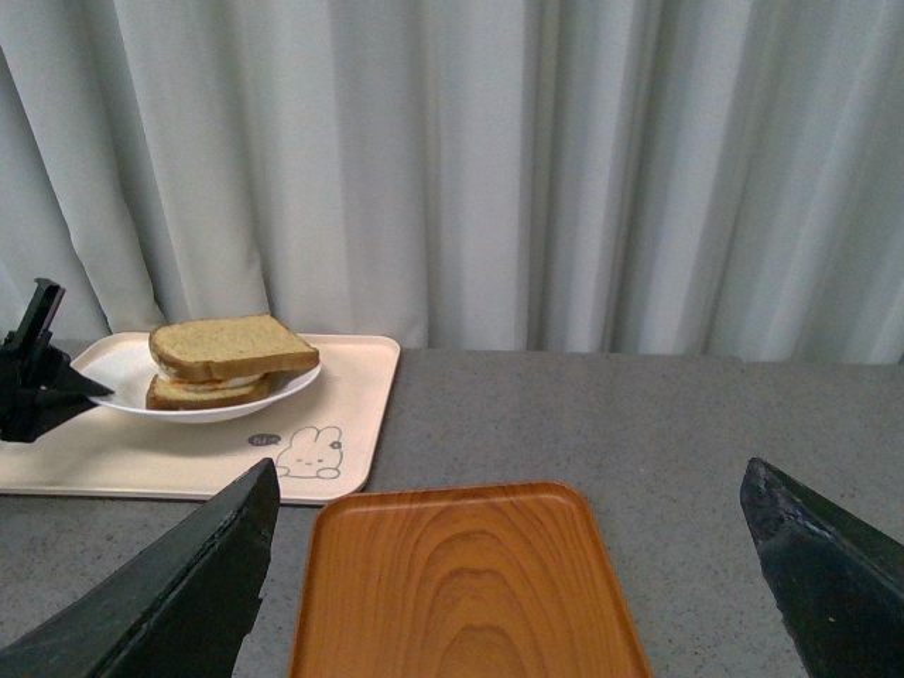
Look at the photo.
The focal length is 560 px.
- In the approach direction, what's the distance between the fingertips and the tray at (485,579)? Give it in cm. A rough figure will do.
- 19 centimetres
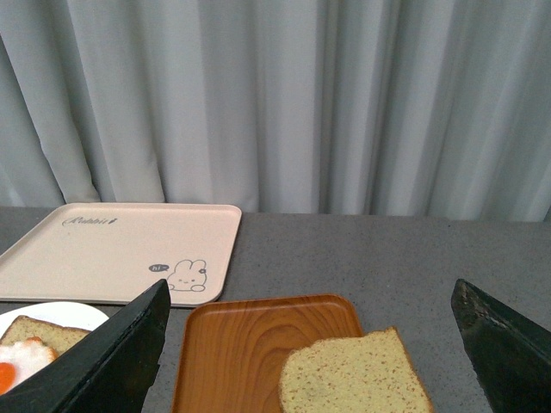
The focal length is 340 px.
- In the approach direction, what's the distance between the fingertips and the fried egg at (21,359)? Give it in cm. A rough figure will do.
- 16 centimetres
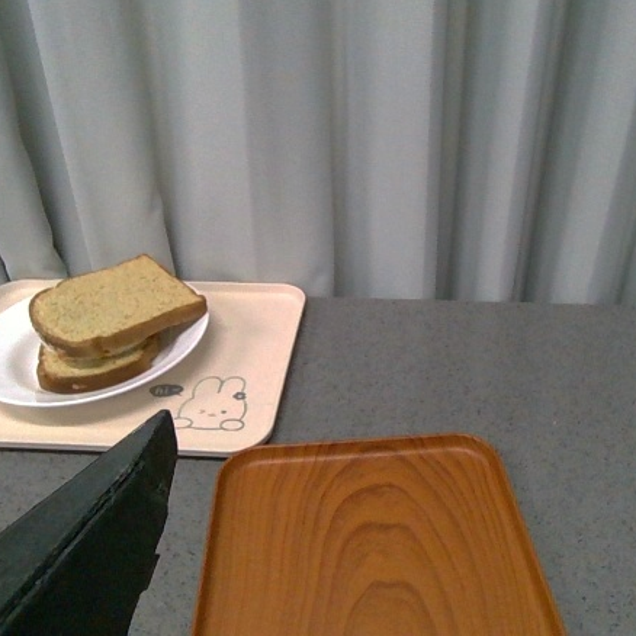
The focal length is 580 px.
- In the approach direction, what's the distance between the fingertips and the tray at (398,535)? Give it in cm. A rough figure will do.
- 19 centimetres
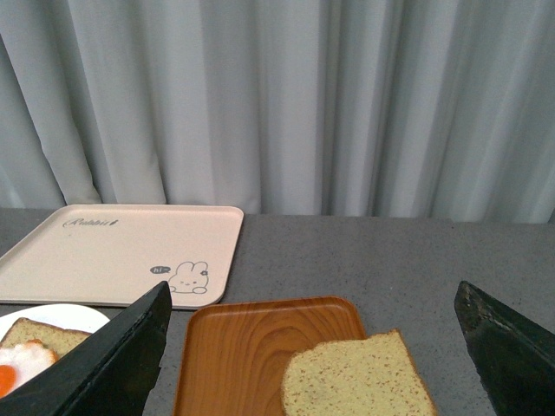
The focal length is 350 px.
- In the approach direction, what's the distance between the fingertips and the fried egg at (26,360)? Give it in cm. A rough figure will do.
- 16 centimetres
